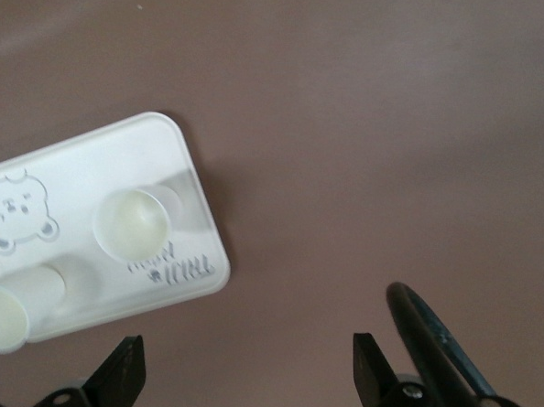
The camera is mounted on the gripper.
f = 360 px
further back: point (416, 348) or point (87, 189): point (87, 189)
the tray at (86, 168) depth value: 412mm
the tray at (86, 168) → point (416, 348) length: 410mm
